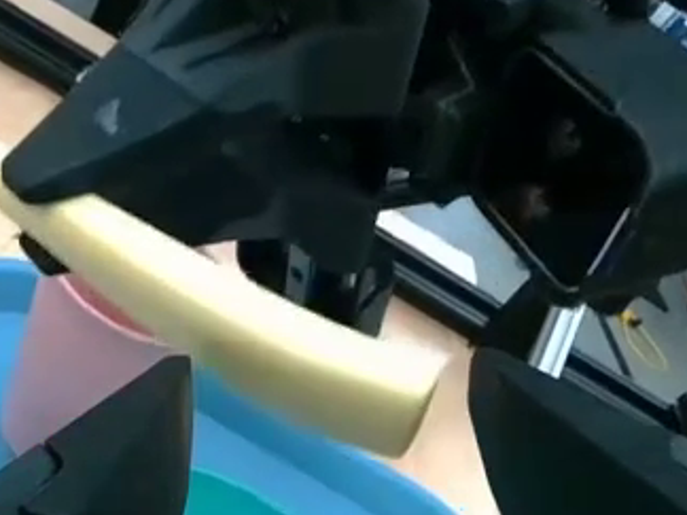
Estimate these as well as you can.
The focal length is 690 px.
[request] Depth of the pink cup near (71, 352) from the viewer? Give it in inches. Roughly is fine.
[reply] ~10 inches.
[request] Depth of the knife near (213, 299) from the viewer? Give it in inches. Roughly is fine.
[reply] ~4 inches.
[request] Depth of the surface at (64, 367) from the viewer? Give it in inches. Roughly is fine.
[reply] ~10 inches.
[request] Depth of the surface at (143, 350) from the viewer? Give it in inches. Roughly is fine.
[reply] ~10 inches.
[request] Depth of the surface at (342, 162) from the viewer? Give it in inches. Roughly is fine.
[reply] ~7 inches.
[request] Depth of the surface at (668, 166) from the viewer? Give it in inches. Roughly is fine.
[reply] ~5 inches.
